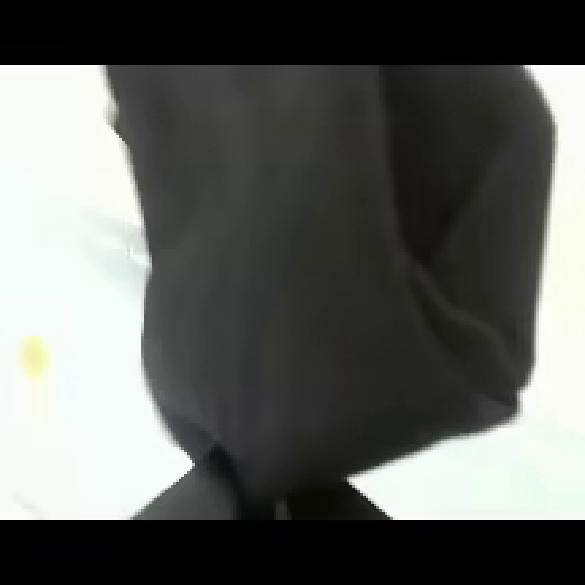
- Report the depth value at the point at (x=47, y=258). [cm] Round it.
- Roughly 48 cm from the viewpoint.
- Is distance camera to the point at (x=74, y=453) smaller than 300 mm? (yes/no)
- No
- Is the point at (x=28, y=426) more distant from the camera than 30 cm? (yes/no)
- Yes
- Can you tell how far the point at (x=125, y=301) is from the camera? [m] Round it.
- 0.45 m.
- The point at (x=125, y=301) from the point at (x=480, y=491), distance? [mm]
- About 268 mm apart.
